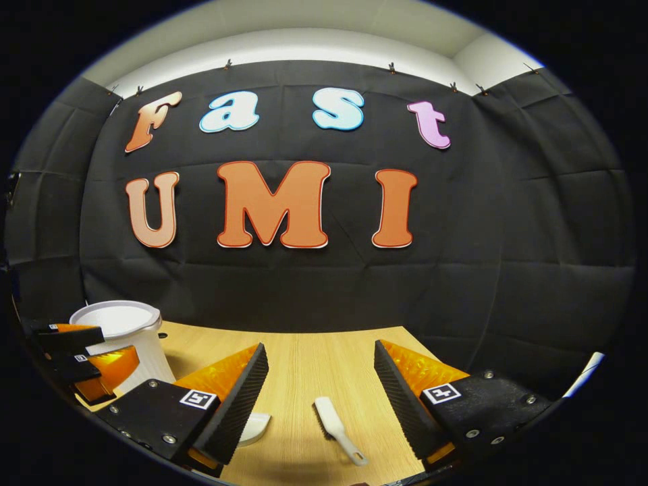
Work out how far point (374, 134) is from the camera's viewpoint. 63.8 centimetres
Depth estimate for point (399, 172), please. 66.2 centimetres
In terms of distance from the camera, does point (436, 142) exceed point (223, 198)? yes
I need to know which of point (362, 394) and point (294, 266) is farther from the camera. point (294, 266)
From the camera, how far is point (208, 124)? 52.5 centimetres
